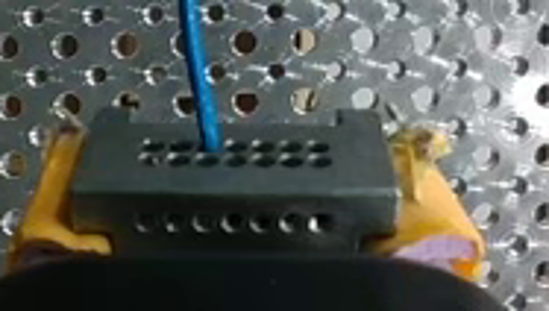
How far does the surface at 107,104 lie from the point of view of this shot? It's roughly 30.8 cm from the lens.
What's the distance between the surface at 333,30 and the surface at 403,60? 2.6 cm
What's the camera depth reading for the surface at 403,60? 30.6 cm from the camera.
What is the depth value of the surface at 506,83? Close to 30.8 cm.
depth from camera for the surface at 224,48 It's about 30.5 cm away.
Estimate how far from the lens the surface at 333,30 is. 30.4 cm, roughly.
please estimate depth for the surface at 482,57 It's 30.6 cm away.
